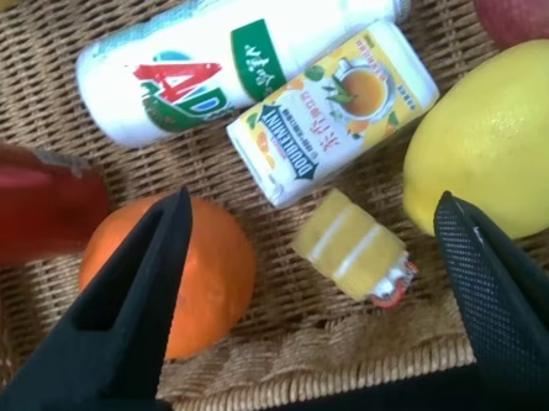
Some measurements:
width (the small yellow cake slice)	26 mm
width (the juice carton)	41 mm
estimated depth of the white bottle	167 mm
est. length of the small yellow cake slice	43 mm
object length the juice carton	80 mm
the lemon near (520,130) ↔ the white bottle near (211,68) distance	118 mm
